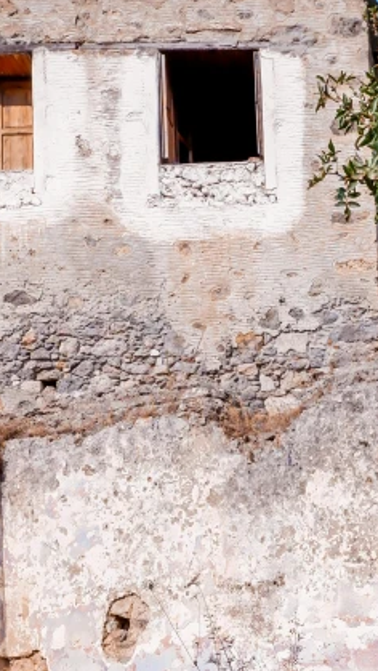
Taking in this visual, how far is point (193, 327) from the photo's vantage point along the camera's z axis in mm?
13039

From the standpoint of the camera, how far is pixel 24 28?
13747 mm

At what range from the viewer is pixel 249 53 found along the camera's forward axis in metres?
13.7

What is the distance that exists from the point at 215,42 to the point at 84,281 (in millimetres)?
2447

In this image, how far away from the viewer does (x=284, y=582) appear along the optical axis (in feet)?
30.5

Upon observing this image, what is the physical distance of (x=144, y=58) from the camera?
13.7m

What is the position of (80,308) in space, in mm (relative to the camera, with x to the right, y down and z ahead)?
(-931, -232, 13152)

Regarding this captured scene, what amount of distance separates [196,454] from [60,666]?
1647 mm

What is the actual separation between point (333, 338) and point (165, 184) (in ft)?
6.62

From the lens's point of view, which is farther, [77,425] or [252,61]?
[252,61]

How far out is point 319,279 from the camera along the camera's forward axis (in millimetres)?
13013

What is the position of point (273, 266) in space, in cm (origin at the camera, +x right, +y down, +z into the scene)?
(72, -59, 1308)

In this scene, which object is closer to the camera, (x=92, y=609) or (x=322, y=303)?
(x=92, y=609)

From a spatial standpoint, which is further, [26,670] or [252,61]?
[252,61]

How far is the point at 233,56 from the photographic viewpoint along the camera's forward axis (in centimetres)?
1381

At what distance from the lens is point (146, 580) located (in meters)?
9.67

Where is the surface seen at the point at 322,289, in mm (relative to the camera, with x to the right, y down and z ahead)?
(1144, -396, 12990)

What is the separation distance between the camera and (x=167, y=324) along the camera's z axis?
1307 cm

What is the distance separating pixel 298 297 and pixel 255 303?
37 cm

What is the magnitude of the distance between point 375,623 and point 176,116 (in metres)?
6.54

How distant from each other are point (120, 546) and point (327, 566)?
57.2 inches
